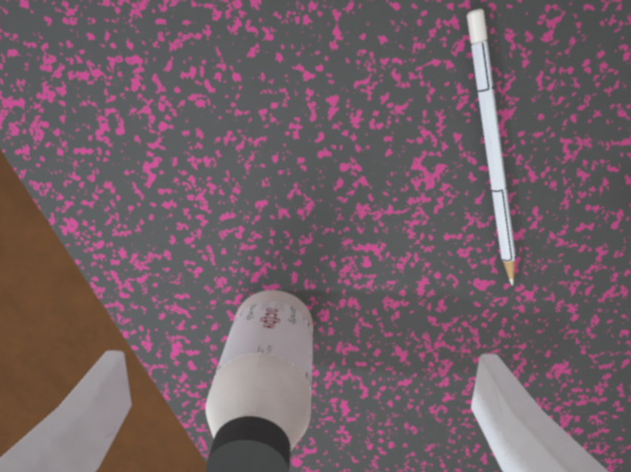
how far till the fingertips are even with the surface at x=602, y=337
Approx. 140 mm
tool tip to the pencil at x=491, y=136, distance please
Approx. 169 mm
What is the projected distance from the fingertips to the bottle at x=260, y=397 along the approach direction?
Approx. 53 mm
Would the hand remain short of the surface at x=233, y=113 following a 230 mm forward move along its axis?
No
need to line up on the bottle at x=260, y=397, how much each way
Left: 17 mm; down: 45 mm
What is the remaining forward travel for the fingers to reach the surface at x=593, y=35?
Approx. 143 mm
In the camera on the hand, the surface at x=233, y=113 is how much up or down from the gripper center line?
Up: 54 mm
The surface at x=233, y=113 - right of the hand or not?
No
